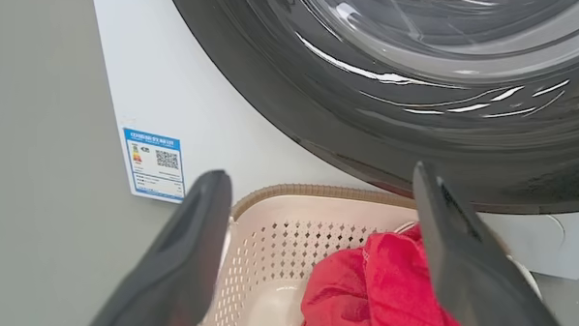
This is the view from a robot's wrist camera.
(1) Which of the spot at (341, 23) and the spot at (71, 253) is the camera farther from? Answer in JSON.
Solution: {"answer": "spot at (71, 253)"}
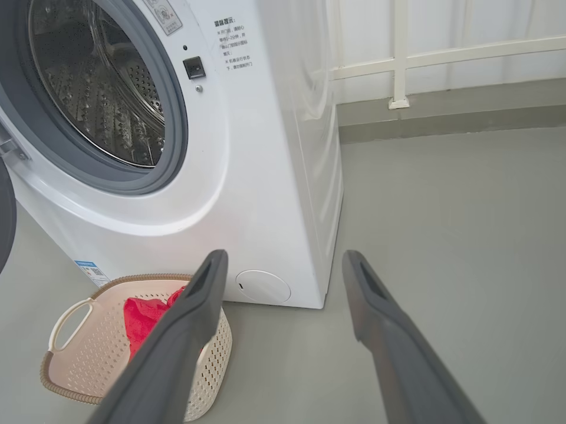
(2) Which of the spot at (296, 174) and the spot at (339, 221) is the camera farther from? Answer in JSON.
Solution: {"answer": "spot at (339, 221)"}
